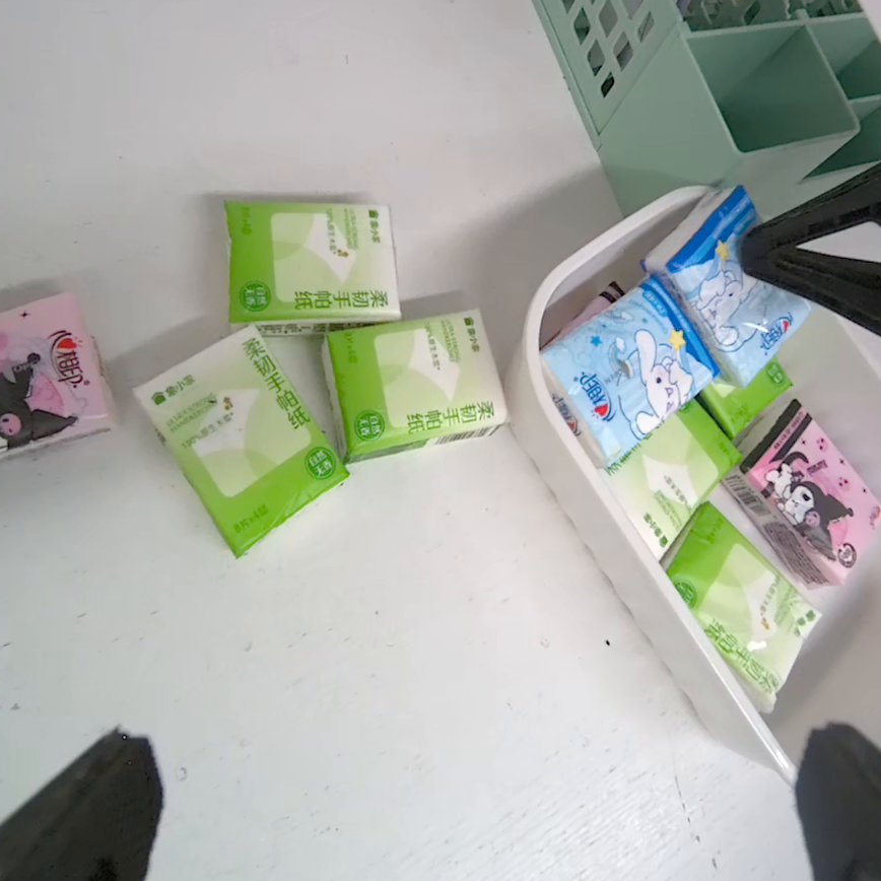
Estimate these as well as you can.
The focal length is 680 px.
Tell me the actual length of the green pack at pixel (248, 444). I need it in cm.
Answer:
7.1
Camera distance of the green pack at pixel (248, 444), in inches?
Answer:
10.7
